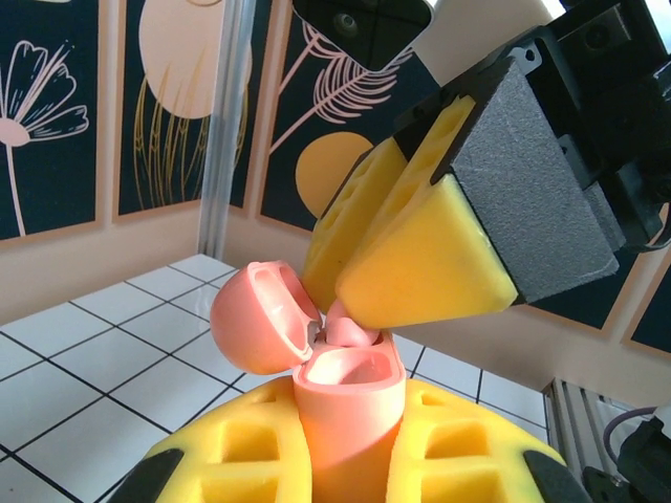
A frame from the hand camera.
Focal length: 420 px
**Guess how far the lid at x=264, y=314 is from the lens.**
Maybe 7.1 centimeters.

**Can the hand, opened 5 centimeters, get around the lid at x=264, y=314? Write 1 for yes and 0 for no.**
1

